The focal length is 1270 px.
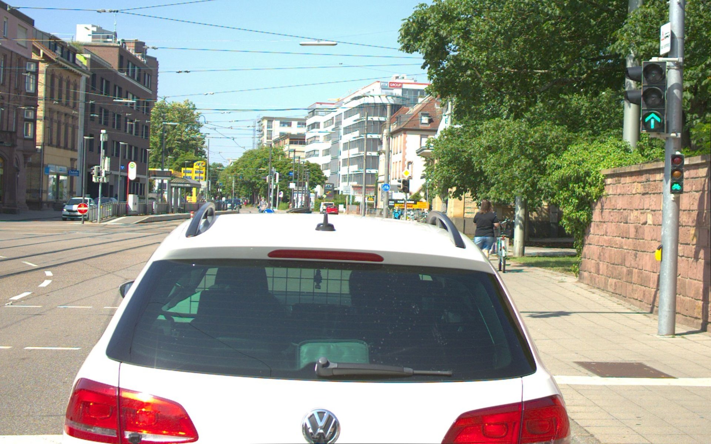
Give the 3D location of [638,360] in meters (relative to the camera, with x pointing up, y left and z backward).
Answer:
(-1.37, -2.75, -12.22)

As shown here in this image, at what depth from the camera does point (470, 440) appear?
3.68m

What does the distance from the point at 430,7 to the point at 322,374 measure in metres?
25.0

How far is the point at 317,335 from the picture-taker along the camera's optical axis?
3678mm

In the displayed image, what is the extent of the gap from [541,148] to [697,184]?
73.6 feet

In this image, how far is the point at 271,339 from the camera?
3.77 metres

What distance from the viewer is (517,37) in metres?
25.4

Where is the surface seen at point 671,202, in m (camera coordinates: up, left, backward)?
(0.20, -4.39, -17.46)

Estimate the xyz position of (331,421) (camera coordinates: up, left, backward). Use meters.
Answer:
(-0.58, 0.06, -3.60)

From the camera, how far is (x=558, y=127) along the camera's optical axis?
38396mm

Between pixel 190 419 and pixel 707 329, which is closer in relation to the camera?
pixel 190 419

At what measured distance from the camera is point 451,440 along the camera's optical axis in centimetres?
363

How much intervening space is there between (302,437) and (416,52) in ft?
80.9

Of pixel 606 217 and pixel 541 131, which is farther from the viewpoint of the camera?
pixel 541 131

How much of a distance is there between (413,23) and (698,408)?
1951 cm

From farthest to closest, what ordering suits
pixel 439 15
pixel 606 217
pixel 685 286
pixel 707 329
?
pixel 439 15
pixel 606 217
pixel 707 329
pixel 685 286

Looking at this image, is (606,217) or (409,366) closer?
(409,366)

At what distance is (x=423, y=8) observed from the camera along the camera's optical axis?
91.9 ft

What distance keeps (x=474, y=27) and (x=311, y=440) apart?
74.5 feet

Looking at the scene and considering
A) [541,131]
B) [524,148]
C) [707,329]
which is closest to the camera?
[707,329]

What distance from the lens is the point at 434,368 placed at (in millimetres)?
3791

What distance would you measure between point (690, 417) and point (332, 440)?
5694 mm

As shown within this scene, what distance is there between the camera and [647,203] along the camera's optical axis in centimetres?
1895
